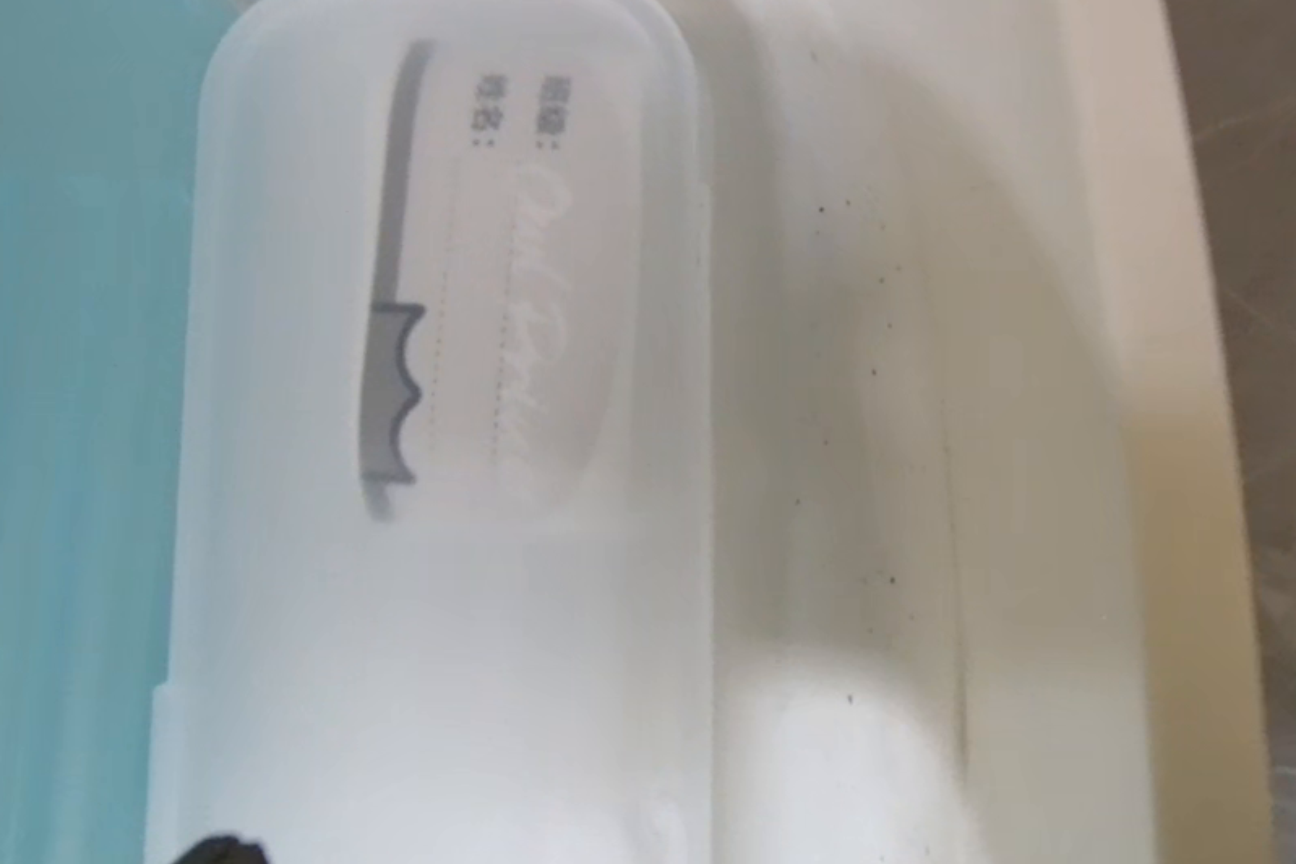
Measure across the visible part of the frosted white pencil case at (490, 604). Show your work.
Real span ≈ 7.8 cm
Edge pixels: (174, 604), (714, 604)
Apparent span = 714 - 174 = 540 px
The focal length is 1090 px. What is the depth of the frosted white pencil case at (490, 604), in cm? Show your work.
Distance from the camera = focal length × real span / apparent span = 1090 × 7.8 / 540 = 15.7 cm
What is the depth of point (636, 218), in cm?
15.6
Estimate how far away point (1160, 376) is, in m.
0.08
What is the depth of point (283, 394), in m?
0.16
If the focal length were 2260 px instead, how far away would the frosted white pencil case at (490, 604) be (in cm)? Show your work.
Distance from the camera = focal length × real span / apparent span = 2260 × 7.8 / 540 = 32.6 cm
